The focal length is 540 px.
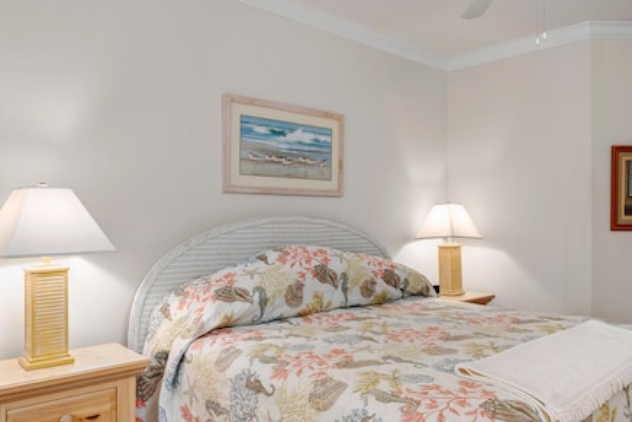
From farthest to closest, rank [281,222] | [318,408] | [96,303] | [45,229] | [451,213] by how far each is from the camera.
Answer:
[451,213]
[281,222]
[96,303]
[45,229]
[318,408]

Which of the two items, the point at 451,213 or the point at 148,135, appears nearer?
the point at 148,135

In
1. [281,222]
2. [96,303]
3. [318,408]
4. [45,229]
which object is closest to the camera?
[318,408]

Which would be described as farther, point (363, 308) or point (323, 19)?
point (323, 19)

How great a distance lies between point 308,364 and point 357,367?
183 mm

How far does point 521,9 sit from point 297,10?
1.41m

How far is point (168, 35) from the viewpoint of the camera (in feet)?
9.59

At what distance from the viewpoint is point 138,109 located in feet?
9.21

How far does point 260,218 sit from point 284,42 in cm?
109

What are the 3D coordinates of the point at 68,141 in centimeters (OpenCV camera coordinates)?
(-110, -31, 259)

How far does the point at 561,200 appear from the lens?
12.4ft

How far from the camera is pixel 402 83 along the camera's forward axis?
4.10 m

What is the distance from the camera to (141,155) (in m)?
2.81

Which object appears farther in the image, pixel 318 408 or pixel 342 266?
pixel 342 266

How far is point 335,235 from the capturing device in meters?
3.55

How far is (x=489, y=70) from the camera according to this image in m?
4.20

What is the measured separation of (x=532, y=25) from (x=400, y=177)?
1.39 metres

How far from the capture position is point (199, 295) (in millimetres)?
2529

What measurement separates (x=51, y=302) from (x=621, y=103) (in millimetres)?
3618

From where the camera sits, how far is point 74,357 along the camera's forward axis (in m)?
2.33

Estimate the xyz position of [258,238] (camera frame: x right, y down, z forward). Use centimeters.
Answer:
(-32, 16, 315)

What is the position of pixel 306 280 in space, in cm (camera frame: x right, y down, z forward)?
(-4, 36, 281)

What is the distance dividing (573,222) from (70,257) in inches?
124
